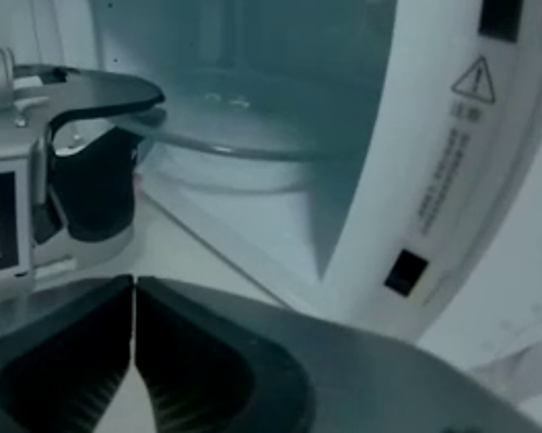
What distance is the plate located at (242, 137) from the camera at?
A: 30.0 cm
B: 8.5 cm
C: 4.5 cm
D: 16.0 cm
A

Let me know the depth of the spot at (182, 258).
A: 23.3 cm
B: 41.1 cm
A

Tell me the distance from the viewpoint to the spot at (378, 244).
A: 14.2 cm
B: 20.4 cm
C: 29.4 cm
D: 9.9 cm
A

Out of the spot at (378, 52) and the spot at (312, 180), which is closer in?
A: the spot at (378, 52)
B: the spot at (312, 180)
B

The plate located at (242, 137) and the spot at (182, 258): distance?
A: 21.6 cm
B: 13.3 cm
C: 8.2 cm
B

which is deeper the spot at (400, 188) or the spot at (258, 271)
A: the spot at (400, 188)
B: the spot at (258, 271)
B

